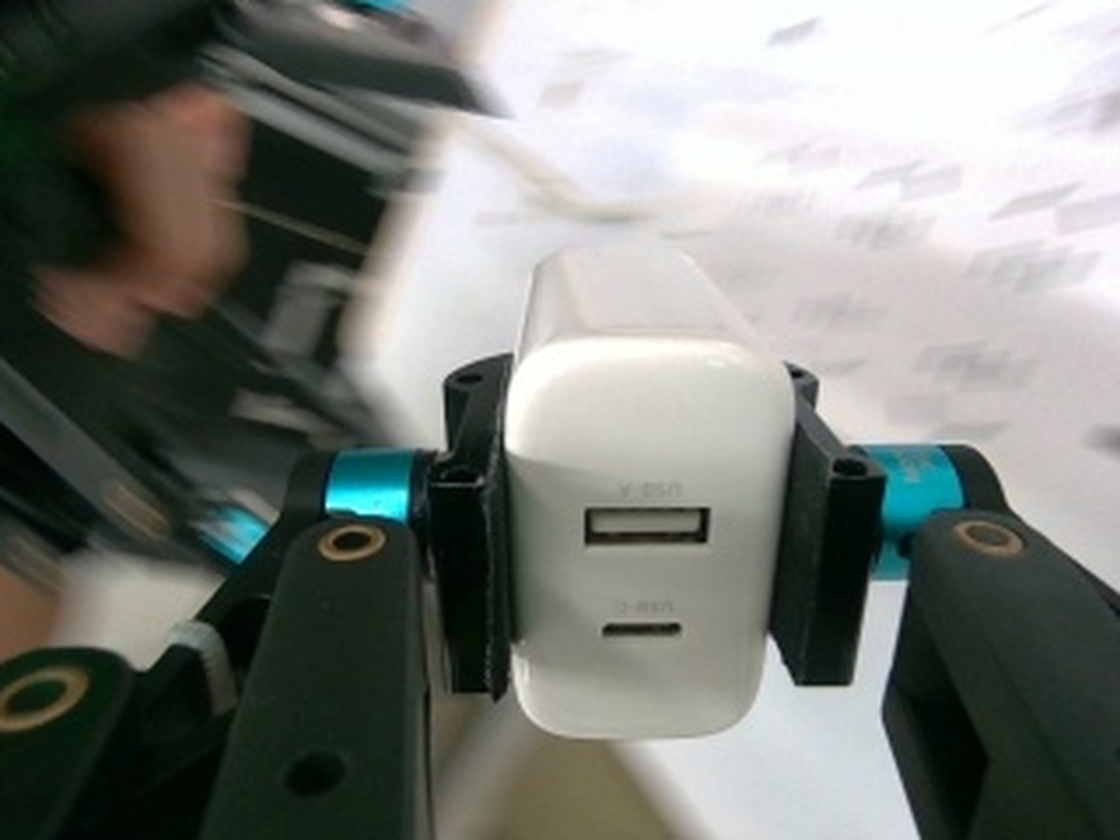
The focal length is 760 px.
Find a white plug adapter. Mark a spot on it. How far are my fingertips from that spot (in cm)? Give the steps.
Where the fingertips would meet: at (608, 463), depth ≈ 11.2 cm
White plug adapter: at (649, 414), depth ≈ 8.3 cm
Forward = object depth − fingertip depth = 8.3 − 11.2 = -2.9 cm
Right of the fingertips ≈ 0.2 cm
Down from the fingertips ≈ -0.7 cm
Total distance = √(forward² + right² + down²) = √((-2.9)² + 0.2² + (-0.7)²) = 3.0 cm
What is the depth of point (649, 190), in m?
0.329
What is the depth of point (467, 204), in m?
0.467
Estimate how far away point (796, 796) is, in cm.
20.8
